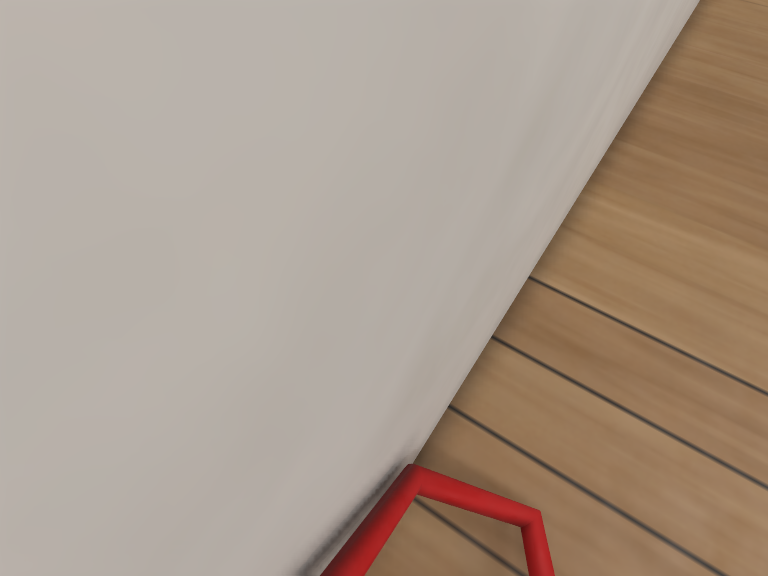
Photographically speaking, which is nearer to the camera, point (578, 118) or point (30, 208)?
point (30, 208)

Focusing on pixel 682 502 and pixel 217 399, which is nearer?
pixel 217 399

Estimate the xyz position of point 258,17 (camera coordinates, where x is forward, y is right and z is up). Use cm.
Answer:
(8.7, -2.2, 4.8)

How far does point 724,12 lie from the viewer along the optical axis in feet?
3.883

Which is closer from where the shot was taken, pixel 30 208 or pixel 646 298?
pixel 30 208

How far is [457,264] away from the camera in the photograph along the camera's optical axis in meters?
0.314

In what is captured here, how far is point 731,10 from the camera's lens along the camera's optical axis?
1.187 meters

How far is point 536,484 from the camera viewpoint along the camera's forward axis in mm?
623

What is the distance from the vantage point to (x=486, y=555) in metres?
0.583

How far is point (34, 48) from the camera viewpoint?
0.060m

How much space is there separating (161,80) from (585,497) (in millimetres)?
679

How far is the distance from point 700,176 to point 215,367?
1.021 meters

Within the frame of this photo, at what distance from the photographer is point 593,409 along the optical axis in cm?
67.3

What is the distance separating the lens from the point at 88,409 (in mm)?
97

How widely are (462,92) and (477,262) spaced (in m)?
0.196

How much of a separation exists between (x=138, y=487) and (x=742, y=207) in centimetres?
102.7

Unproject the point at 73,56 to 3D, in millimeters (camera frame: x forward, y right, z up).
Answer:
(64, -41, 31)

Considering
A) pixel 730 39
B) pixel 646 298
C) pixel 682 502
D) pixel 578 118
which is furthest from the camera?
pixel 730 39

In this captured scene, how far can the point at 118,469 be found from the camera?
11.4 cm

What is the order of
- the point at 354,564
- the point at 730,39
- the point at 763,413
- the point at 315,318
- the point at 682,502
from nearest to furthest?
the point at 315,318, the point at 354,564, the point at 682,502, the point at 763,413, the point at 730,39

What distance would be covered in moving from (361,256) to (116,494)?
0.335 feet

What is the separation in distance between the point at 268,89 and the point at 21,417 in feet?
0.247

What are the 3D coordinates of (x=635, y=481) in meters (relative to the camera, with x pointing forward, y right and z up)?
(0.622, 0.322, -0.248)
